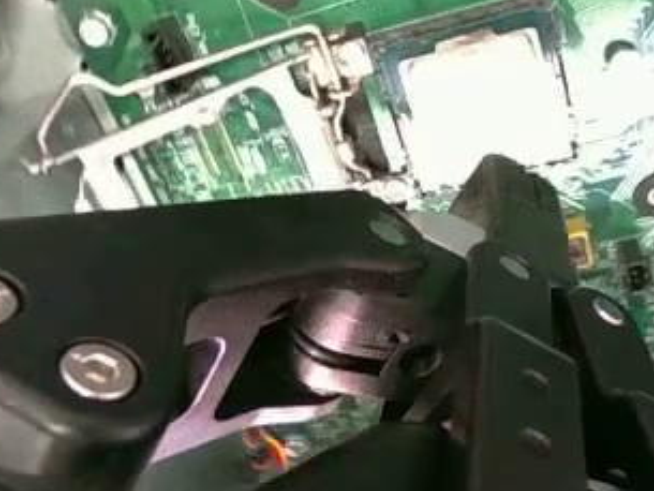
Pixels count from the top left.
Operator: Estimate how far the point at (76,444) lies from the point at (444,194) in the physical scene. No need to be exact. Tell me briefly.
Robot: Estimated: 15 centimetres.
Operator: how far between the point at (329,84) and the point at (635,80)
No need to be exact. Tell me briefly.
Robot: Estimated: 7 centimetres.
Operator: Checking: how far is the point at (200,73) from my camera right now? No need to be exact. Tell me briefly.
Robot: Roughly 21 centimetres.
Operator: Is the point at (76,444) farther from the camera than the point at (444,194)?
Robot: no
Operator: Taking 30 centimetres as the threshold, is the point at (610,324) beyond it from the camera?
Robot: no
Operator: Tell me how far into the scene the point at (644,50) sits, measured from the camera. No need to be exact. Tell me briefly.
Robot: Close to 19 centimetres.
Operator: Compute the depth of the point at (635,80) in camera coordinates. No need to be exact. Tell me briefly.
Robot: Around 19 centimetres.
